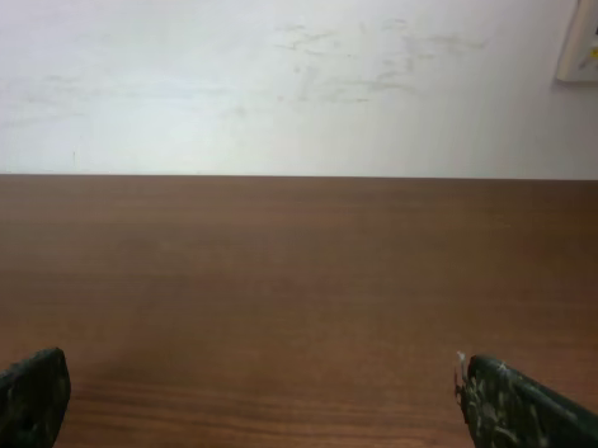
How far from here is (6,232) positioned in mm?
471

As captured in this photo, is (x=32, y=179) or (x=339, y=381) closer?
(x=339, y=381)

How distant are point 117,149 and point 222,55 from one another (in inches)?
8.60

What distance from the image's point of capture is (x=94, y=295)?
1.239 feet

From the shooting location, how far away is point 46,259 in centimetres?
42.5

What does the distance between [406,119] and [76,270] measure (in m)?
0.46

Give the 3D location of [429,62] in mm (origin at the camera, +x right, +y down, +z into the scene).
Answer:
(171, -212, 552)

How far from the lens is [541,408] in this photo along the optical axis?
72 mm

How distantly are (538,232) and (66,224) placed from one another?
0.56 metres

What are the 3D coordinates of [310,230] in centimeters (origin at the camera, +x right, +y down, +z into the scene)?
(1.2, 0.7, 49.0)

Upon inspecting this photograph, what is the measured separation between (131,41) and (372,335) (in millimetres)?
482

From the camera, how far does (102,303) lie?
14.46 inches

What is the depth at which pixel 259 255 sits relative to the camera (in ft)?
1.45

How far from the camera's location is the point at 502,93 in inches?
22.52

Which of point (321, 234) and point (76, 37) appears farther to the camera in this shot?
point (76, 37)

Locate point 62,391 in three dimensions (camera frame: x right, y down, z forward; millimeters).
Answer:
(-53, 38, 89)

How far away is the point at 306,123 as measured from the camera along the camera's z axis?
59.3 centimetres

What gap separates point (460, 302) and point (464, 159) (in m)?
0.30

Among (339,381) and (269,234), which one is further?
(269,234)

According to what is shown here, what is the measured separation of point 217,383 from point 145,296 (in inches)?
5.00

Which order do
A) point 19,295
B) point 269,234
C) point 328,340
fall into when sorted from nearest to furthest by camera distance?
1. point 328,340
2. point 19,295
3. point 269,234

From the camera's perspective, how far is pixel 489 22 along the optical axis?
0.53 metres

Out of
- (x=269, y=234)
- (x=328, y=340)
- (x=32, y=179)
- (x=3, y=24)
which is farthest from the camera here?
(x=32, y=179)
